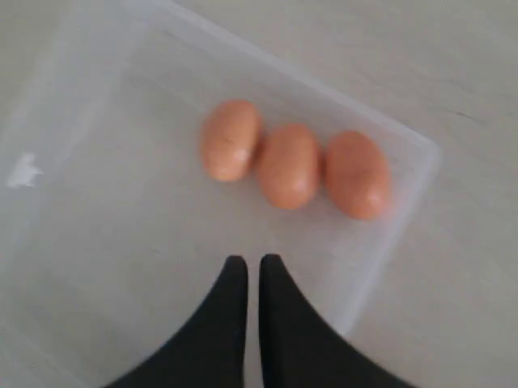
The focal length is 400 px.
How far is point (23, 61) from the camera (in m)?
0.346
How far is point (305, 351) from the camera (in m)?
0.070
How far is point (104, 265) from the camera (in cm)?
31.4
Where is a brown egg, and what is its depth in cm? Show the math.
Position in the image: (358, 183)
Opposite edges: (358, 132), (358, 218)
Size in pixels = 218 - 132 = 86 px
True size ≈ 5.5 cm
Distance from the camera = focal length * true size / size in pixels = 400 * 5.5 / 86 = 25.6 cm
